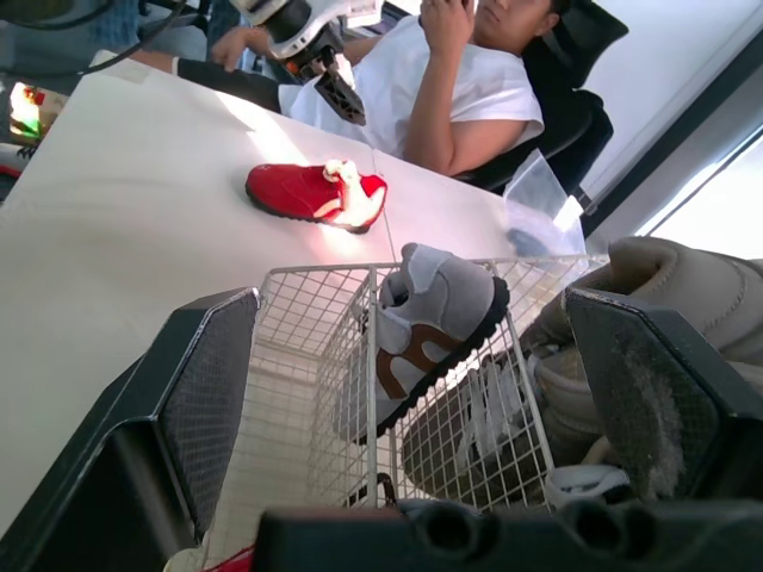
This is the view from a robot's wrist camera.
Physically, the red shoe at (x=332, y=196) is about 0.153 metres in length.
Seen from the camera, of the red shoe at (x=332, y=196) and the white shirt at (x=494, y=89) the further one is the white shirt.
The real-world width of the red shoe at (x=332, y=196) is close to 0.065 metres.
